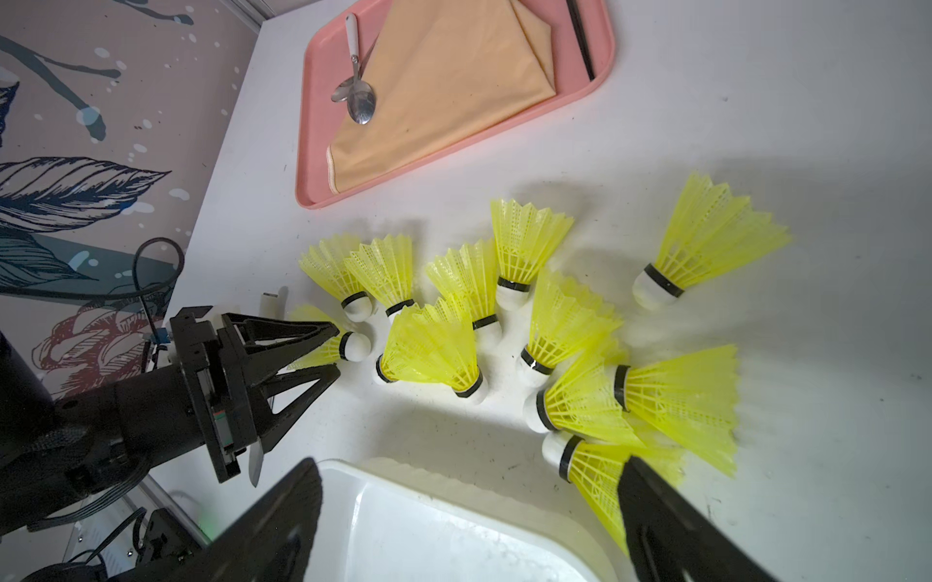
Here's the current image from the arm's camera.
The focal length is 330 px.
camera view, up or down, to get the fingers pointed at the shuttlecock @ x=720, y=235 Answer: up
gripper has to go left to reach the spoon @ x=360, y=102? Answer: yes
Quick one: lateral offset from the jaws to the shuttlecock @ x=720, y=235? Answer: 6.1in to the right
